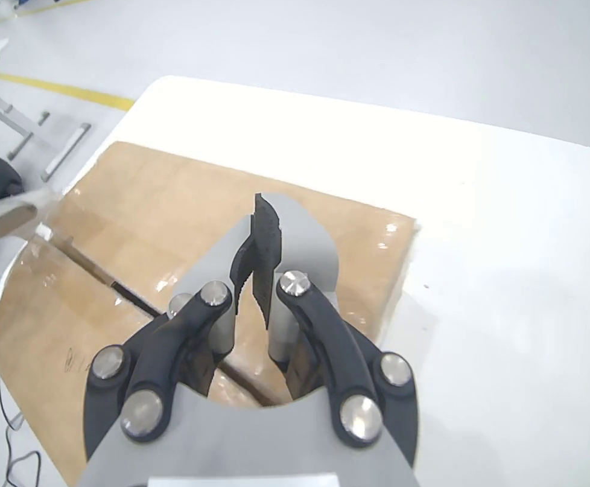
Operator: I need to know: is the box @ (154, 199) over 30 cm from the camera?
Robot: No
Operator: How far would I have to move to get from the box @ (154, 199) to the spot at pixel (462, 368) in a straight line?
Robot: 31.2 cm
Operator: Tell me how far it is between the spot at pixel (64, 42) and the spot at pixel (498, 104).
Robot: 379.1 cm
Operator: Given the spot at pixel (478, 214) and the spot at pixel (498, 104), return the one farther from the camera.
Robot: The spot at pixel (498, 104)
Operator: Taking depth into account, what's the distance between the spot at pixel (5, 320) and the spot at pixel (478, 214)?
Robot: 47.5 cm
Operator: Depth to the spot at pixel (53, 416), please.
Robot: 18.7 cm
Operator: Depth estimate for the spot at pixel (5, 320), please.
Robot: 22.9 cm
